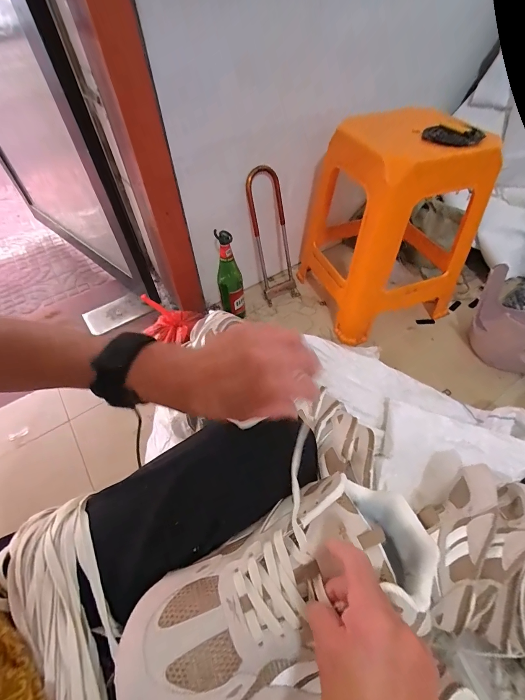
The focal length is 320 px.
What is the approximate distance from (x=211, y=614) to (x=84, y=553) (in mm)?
143

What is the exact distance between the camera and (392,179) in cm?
62.0

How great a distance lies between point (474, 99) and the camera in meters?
1.104

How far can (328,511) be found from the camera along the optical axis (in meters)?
0.288

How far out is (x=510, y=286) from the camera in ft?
3.360

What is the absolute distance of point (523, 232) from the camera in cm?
100.7

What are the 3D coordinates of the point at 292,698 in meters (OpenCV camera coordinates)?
(0.024, 0.271, 0.246)

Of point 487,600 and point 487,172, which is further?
point 487,172

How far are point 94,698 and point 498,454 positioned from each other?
69.7cm

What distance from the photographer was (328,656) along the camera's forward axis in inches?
7.34

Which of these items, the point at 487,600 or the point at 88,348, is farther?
the point at 487,600

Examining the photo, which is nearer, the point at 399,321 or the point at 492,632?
the point at 492,632

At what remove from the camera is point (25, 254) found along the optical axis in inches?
45.92

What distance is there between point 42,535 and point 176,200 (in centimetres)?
69.9

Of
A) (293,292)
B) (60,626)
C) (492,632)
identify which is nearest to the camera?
(60,626)

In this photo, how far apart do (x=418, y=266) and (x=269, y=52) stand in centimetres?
73.6

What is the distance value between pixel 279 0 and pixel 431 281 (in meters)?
0.666

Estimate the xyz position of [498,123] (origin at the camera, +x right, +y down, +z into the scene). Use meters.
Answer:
(0.869, -0.833, 1.164)

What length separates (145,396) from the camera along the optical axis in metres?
0.229

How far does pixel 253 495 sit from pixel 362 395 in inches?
18.46

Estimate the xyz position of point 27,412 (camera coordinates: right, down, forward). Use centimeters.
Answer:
(-56.5, 15.1, 76.0)

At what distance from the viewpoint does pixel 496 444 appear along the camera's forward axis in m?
0.623

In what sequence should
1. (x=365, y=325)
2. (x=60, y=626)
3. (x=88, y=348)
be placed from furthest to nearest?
1. (x=365, y=325)
2. (x=60, y=626)
3. (x=88, y=348)
